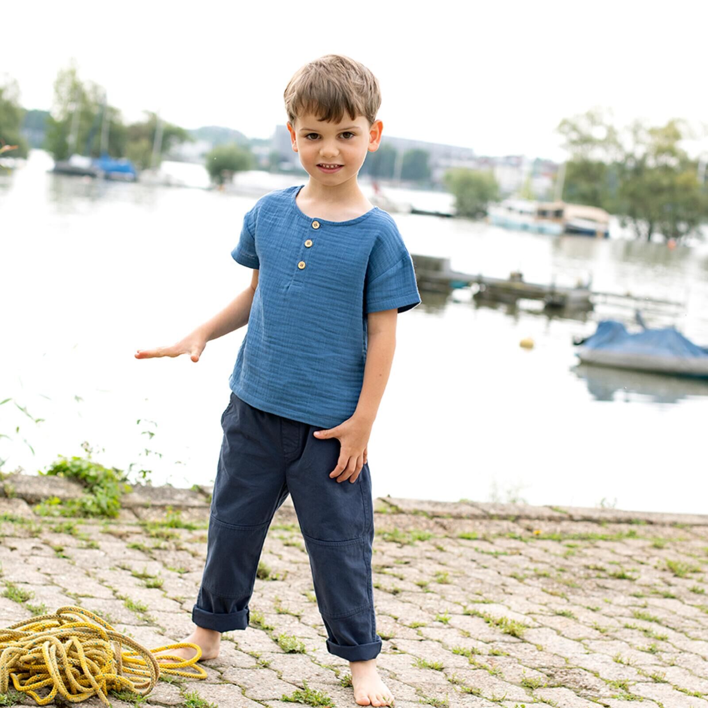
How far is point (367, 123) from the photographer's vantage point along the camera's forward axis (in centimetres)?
260

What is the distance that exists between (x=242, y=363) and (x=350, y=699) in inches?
39.4

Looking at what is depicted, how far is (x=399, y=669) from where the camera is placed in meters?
3.21

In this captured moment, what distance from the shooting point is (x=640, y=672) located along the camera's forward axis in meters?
3.47

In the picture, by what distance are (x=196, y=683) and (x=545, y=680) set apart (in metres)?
1.16

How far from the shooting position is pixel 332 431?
2.63m

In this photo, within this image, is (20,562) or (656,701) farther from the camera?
(20,562)

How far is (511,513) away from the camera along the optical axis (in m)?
5.76

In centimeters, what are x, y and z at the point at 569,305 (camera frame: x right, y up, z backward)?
(769, 174, -3578)

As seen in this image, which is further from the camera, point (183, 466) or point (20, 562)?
point (183, 466)

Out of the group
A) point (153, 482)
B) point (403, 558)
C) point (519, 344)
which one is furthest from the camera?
point (519, 344)

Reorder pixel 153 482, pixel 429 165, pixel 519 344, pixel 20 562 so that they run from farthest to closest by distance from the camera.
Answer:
pixel 429 165 → pixel 519 344 → pixel 153 482 → pixel 20 562

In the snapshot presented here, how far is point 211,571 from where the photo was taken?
2828 millimetres

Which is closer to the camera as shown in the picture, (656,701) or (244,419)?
(244,419)

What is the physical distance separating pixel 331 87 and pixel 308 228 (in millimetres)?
383

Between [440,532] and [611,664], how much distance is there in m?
1.83

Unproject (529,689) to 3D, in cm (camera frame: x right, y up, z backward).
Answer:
(55, -106, -317)

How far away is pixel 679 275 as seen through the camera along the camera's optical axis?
6175 cm

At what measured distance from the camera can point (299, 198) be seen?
2777 mm

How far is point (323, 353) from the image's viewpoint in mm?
2654

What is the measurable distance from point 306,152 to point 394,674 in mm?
1644

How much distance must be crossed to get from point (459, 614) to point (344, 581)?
1.32 meters

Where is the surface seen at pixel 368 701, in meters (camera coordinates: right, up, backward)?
(0.04, -0.97, -2.79)
